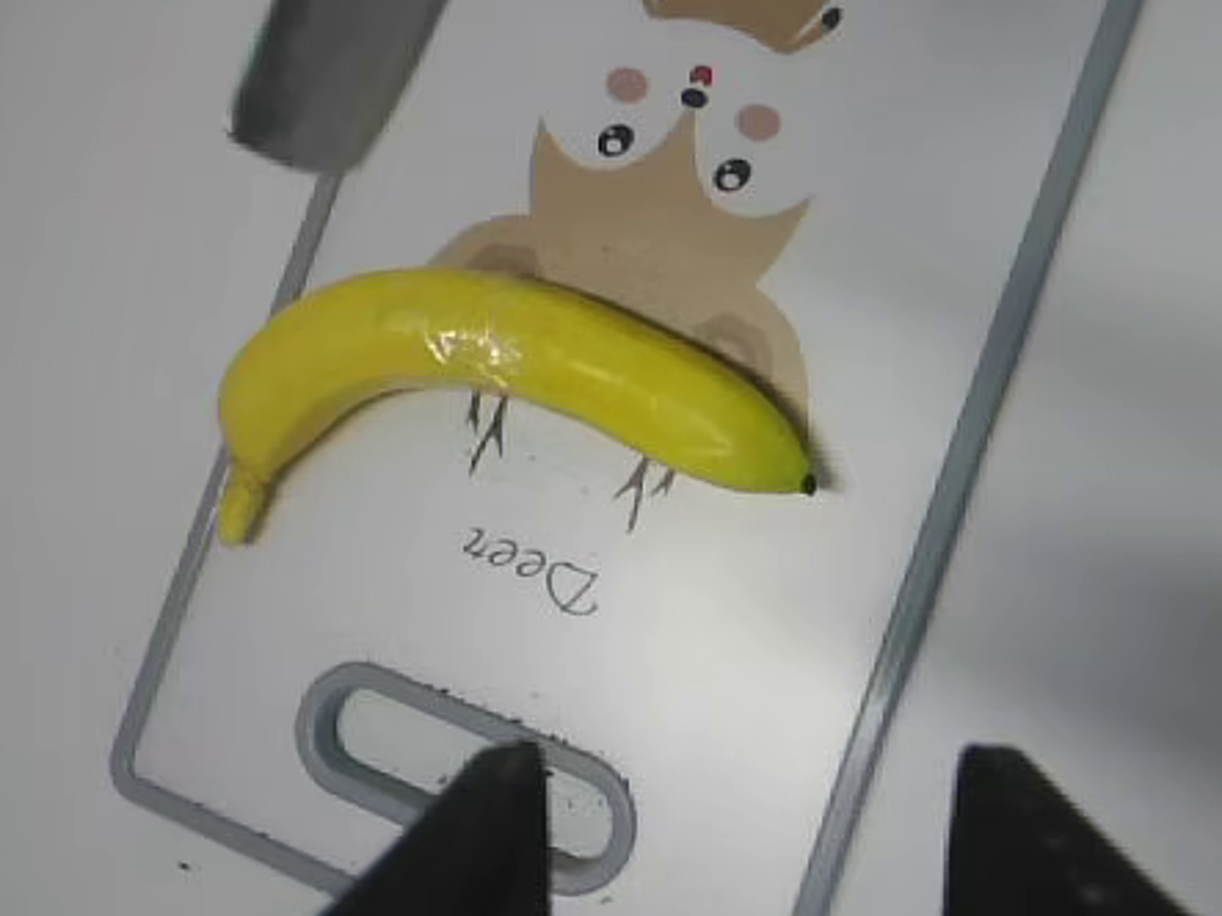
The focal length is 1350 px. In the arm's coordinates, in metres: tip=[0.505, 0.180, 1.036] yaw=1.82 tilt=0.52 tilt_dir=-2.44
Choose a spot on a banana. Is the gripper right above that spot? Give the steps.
Banana: at (376, 335)
Going straight down, the gripper lands at: (960, 708)
Error right in the image ≈ -0.157 m
Error up in the image ≈ 0.103 m
Image right, in the arm's axes = (cos(yaw), sin(yaw)) = (cos(1.82), sin(1.82)) = (-0.247, 0.969)
Image up, in the arm's axes = (-sin(yaw), cos(yaw)) = (-0.969, -0.247)
Move = error right × image right + error up × image up = -0.157 × (-0.247, 0.969) + 0.103 × (-0.969, -0.247) = (-0.061, -0.178) m
New position = tip + move = (0.505, 0.180) + (-0.061, -0.178) = (0.444, 0.002) m
Length of the move = √((-0.061)² + (-0.178)²) = 0.188 m
Lined up (within 0.02 m)? 0.188 ≥ 0.02, so no
